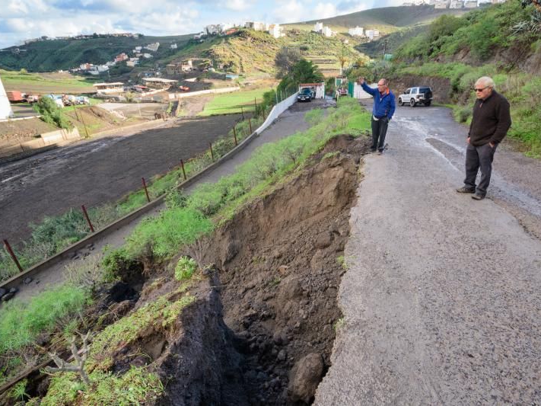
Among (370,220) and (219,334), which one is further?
(370,220)

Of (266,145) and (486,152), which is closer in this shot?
(486,152)

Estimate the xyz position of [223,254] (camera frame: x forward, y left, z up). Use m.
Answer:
(5.95, 0.91, -0.98)

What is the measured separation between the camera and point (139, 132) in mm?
41259

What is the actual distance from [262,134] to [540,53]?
1706cm

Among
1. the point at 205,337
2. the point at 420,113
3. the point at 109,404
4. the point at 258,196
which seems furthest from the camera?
the point at 420,113

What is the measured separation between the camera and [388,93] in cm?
734

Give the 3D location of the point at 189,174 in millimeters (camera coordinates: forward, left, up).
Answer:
(17908, 4731, 1688)

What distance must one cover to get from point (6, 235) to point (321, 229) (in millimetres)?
17508

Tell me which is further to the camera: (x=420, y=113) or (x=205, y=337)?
(x=420, y=113)

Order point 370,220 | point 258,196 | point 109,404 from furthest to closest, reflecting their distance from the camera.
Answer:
point 258,196 > point 370,220 > point 109,404

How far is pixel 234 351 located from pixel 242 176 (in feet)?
26.1

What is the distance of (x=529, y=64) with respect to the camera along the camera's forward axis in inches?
650

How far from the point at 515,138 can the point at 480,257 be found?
7707 millimetres

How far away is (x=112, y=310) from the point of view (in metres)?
5.36

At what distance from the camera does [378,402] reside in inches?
88.0

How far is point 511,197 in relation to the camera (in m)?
5.34

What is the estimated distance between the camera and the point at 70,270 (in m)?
9.13

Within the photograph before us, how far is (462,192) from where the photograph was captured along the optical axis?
17.8 feet

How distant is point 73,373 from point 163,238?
3975 mm

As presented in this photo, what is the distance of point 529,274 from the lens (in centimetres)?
331

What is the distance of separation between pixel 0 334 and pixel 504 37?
95.9ft

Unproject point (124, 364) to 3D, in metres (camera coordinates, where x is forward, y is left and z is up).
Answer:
(2.29, 1.08, -1.20)
